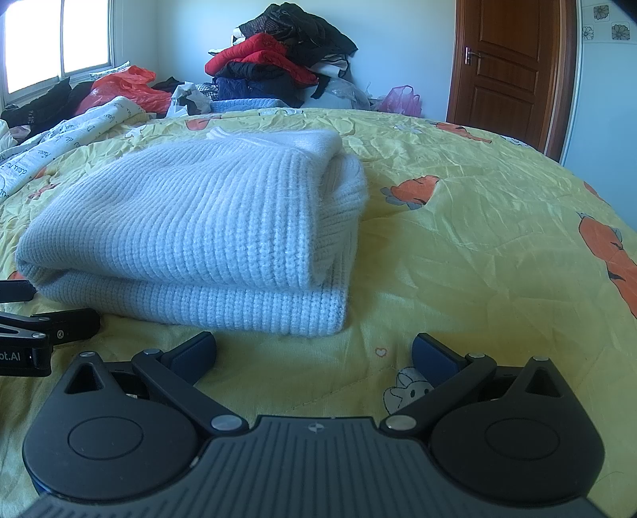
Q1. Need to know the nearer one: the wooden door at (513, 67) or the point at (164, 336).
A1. the point at (164, 336)

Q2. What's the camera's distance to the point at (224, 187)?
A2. 13.6cm

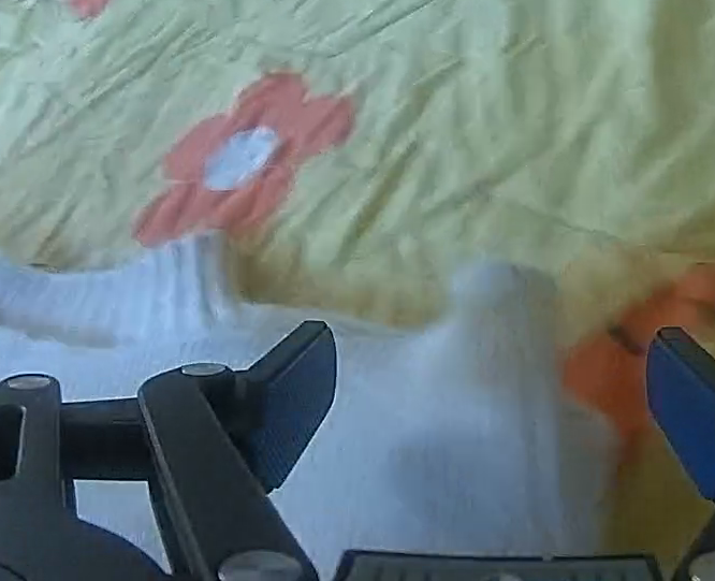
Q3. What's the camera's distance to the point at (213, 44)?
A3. 40.5cm

